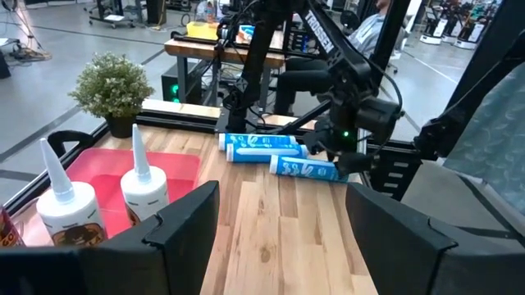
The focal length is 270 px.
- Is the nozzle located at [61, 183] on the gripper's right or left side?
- left
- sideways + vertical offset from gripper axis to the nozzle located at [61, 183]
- 205 millimetres to the left; 61 millimetres down
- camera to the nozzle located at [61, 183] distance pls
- 252 millimetres
